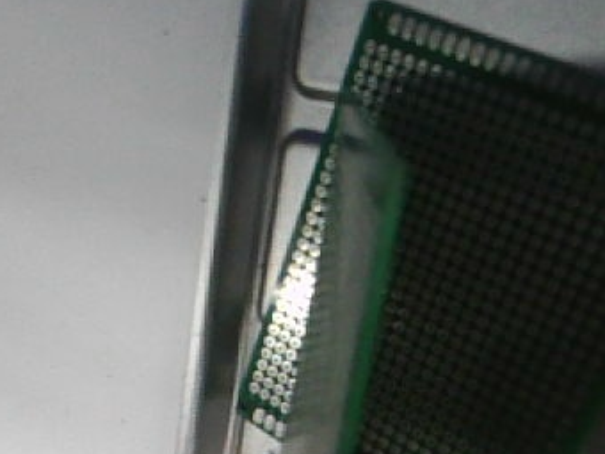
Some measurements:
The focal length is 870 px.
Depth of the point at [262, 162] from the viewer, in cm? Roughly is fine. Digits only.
16

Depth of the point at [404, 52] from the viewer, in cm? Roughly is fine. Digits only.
14

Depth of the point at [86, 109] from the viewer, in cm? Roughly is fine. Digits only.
19

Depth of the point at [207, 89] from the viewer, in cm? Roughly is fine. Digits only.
17

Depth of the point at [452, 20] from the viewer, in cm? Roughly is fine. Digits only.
14

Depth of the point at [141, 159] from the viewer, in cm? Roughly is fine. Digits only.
18

